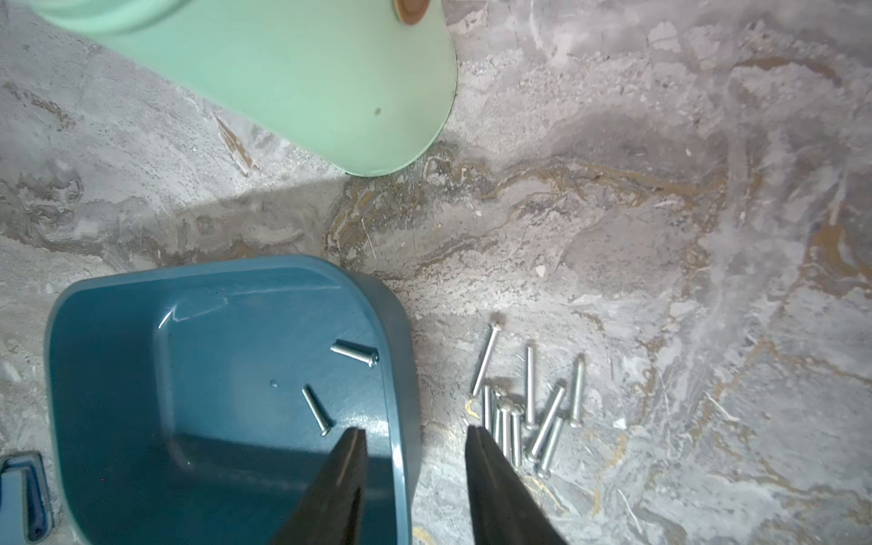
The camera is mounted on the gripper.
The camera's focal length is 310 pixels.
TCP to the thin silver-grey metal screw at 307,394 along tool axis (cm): 9.1
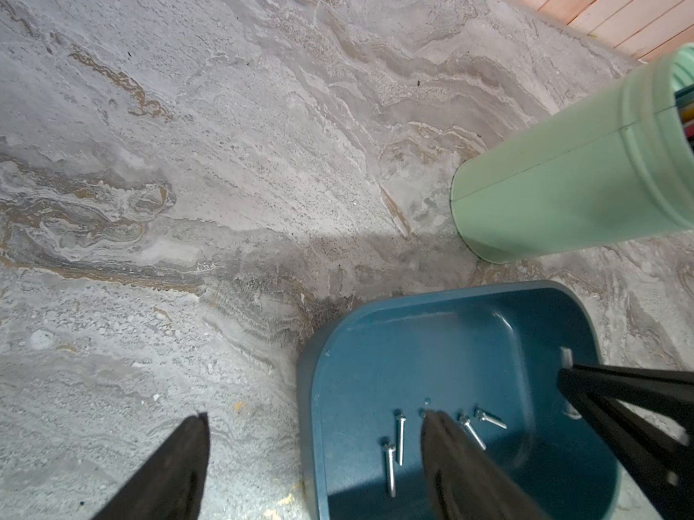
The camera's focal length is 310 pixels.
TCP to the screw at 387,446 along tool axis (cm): 8.1
